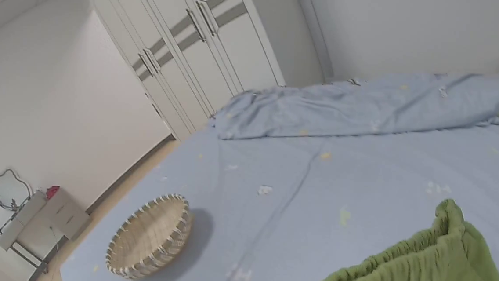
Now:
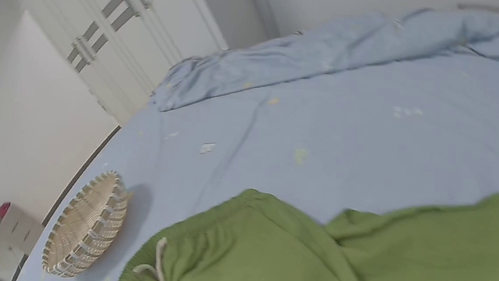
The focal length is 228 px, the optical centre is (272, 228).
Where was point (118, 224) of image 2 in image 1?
[182, 244]
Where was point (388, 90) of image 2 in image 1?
[425, 162]
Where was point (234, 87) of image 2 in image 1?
[290, 132]
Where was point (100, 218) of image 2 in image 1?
[170, 237]
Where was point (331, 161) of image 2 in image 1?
[367, 227]
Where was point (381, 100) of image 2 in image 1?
[417, 173]
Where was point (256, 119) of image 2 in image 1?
[309, 172]
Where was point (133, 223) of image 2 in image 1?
[194, 245]
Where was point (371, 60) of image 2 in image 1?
[415, 127]
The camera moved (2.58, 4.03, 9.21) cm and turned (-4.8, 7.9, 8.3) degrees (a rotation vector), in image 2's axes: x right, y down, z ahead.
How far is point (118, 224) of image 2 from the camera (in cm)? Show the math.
Same point in image 1: (182, 244)
Lens distortion: too large to triangulate
Depth: about 39.8 cm
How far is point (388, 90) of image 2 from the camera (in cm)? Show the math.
Same point in image 1: (425, 162)
Lens distortion: too large to triangulate
Depth: about 37.3 cm
